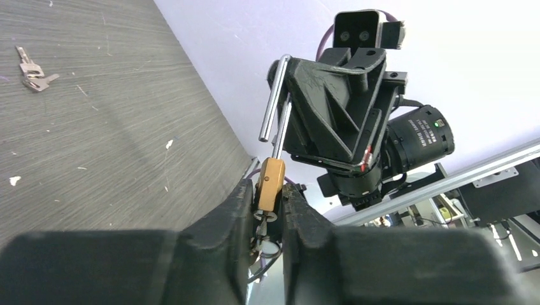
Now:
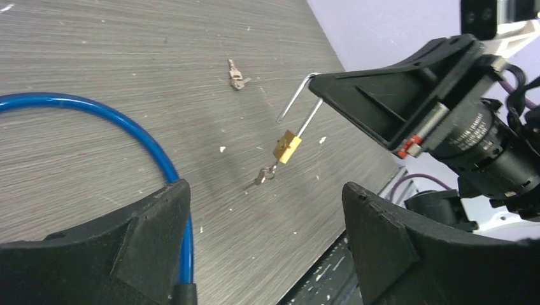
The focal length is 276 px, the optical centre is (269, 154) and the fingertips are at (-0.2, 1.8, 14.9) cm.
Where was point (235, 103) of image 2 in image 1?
[34, 110]
